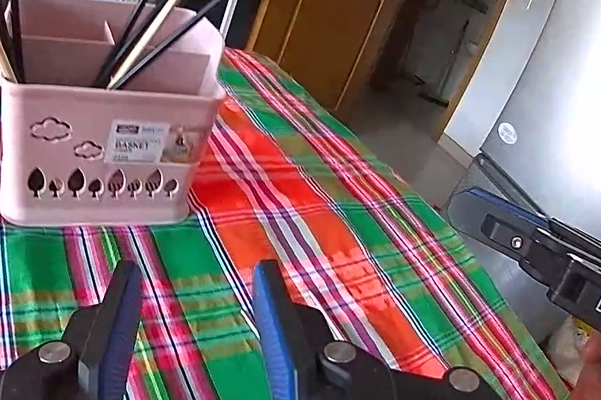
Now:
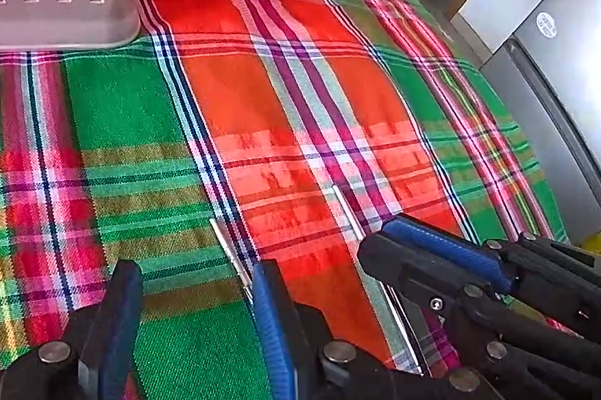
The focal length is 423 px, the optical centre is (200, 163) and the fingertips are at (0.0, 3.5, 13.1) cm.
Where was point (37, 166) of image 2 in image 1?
[150, 287]
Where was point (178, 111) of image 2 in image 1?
[217, 257]
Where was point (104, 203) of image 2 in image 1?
[186, 305]
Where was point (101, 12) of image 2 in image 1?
[169, 203]
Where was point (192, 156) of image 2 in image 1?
[228, 280]
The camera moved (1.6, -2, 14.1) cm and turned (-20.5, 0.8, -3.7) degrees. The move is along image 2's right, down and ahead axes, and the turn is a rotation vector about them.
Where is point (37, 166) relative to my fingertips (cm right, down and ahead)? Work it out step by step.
Match in image 1: (150, 287)
Lens distortion: small
Corrected for the turn = (150, 287) rotated by (20.5, -0.8, 3.7) degrees = (143, 129)
Disparity in x = 143 - 37 = 106 px
Pixels from centre = 143 - 200 = -57 px
Depth = (focal length * move right - pixels from centre * move ahead) / disparity = (423 * 1.6 - (-57) * 14.1) / 106 = (676.8 - (-803.7)) / 106 = 1480.5 / 106 = 14.0 cm
Right of the camera ≈ -5.7 cm
Down from the camera ≈ 0.1 cm
Offset = (right, down, depth) - fingertips = (-5.7, 0.1, 14.0) - (0.0, 3.5, 13.1) = (-5.7, -3.4, 0.9) cm
If I closed now, would that point be between the fingertips? no
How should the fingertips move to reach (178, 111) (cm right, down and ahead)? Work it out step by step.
Match in image 1: (217, 257)
Lens distortion: small
Corrected for the turn = (217, 257) rotated by (20.5, -0.8, 3.7) degrees = (210, 105)
Disparity in x = 210 - 178 = 32 px
Pixels from centre = 210 - 200 = 10 px
Depth = (focal length * move right - pixels from centre * move ahead) / disparity = (423 * 1.6 - 10 * 14.1) / 32 = (676.8 - 141) / 32 = 535.8 / 32 = 16.7 cm
Right of the camera = (x - centre x) * depth / focal length = (178 - 200) * 16.7 / 423 = -0.9 cm
Down from the camera = (y - centre y) * depth / focal length = (111 - 163) * 16.7 / 423 = -2.1 cm
Offset = (right, down, depth) - fingertips = (-0.9, -2.1, 16.7) - (0.0, 3.5, 13.1) = (-0.9, -5.6, 3.6) cm
If I closed now, would that point be between the fingertips? no
